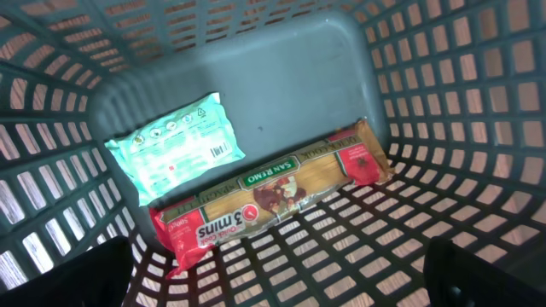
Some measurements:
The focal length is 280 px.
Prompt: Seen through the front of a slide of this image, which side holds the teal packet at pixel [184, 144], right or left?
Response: left

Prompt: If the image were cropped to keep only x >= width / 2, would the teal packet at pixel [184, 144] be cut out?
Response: yes

